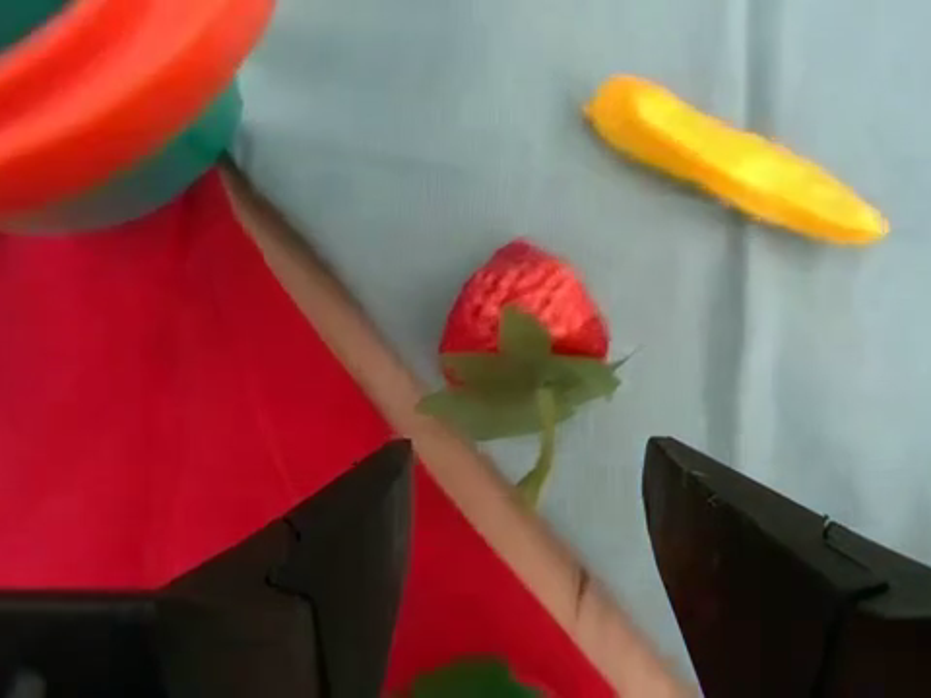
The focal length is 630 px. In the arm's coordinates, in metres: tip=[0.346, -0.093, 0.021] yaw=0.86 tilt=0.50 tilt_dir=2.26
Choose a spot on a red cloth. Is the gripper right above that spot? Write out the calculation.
Red cloth: pixel (97, 406)
Where the gripper would land: (495, 462)
Gap right in the image ≈ -0.081 m
Gap up in the image ≈ 0.012 m
Image right, in the arm's axes = (cos(yaw), sin(yaw)) = (cos(0.86), sin(0.86)) = (0.652, 0.758)
Image up, in the arm's axes = (-sin(yaw), cos(yaw)) = (-0.758, 0.652)
Move = gap right × image right + gap up × image up = -0.081 × (0.652, 0.758) + 0.012 × (-0.758, 0.652) = (-0.062, -0.054) m
Goal = tip + move = (0.346, -0.093) + (-0.062, -0.054) = (0.284, -0.147) m
Distance to move = √((-0.062)² + (-0.054)²) = 0.082 m
Lined up (within 0.02 m)? 0.082 ≥ 0.02, so no
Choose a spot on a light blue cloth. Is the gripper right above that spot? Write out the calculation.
Light blue cloth: pixel (858, 369)
Where the gripper would land: (495, 462)
Gap right in the image ≈ 0.081 m
Gap up in the image ≈ 0.019 m
Image right, in the arm's axes = (cos(yaw), sin(yaw)) = (cos(0.86), sin(0.86)) = (0.652, 0.758)
Image up, in the arm's axes = (-sin(yaw), cos(yaw)) = (-0.758, 0.652)
Move = gap right × image right + gap up × image up = 0.081 × (0.652, 0.758) + 0.019 × (-0.758, 0.652) = (0.038, 0.074) m
Goal = tip + move = (0.346, -0.093) + (0.038, 0.074) = (0.384, -0.019) m
Distance to move = √(0.038² + 0.074²) = 0.083 m
Lined up (within 0.02 m)? 0.083 ≥ 0.02, so no
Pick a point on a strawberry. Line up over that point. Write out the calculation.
Strawberry: pixel (524, 336)
Where the gripper would land: (495, 462)
Gap right in the image ≈ 0.001 m
Gap up in the image ≈ 0.022 m
Image right, in the arm's axes = (cos(yaw), sin(yaw)) = (cos(0.86), sin(0.86)) = (0.652, 0.758)
Image up, in the arm's axes = (-sin(yaw), cos(yaw)) = (-0.758, 0.652)
Move = gap right × image right + gap up × image up = 0.001 × (0.652, 0.758) + 0.022 × (-0.758, 0.652) = (-0.016, 0.015) m
Goal = tip + move = (0.346, -0.093) + (-0.016, 0.015) = (0.330, -0.078) m
Distance to move = √((-0.016)² + 0.015²) = 0.022 m
Lined up to begin with (within 0.02 m)? 0.022 ≥ 0.02, so no
